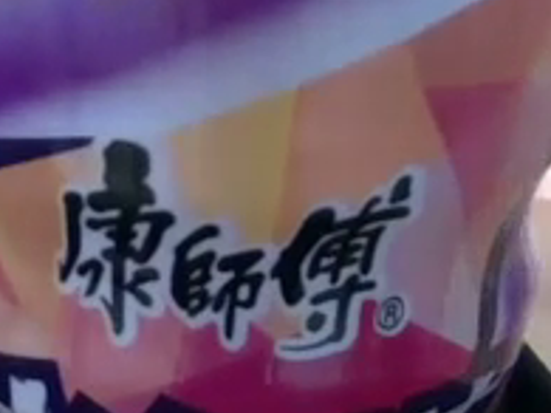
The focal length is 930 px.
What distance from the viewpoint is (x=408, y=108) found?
6.4 cm

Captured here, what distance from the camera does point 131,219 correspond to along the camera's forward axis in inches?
2.53

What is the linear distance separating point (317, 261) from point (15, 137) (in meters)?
0.023

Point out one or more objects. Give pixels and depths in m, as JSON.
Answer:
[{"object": "bottle", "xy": [230, 256], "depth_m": 0.066}]

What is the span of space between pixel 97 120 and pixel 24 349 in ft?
0.071

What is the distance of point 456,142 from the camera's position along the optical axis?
67 millimetres

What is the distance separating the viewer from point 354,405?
7.5 centimetres

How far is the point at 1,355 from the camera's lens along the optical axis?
2.86 inches

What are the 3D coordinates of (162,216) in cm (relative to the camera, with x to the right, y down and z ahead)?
(-0.8, 0.1, 6.4)

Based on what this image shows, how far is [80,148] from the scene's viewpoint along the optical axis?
62 mm

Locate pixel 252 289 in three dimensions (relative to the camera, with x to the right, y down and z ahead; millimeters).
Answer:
(-2, 6, 67)

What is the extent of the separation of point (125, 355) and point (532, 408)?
4.8cm

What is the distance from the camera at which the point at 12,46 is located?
0.195 feet

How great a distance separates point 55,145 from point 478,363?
4.0 centimetres

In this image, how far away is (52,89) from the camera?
0.060 m
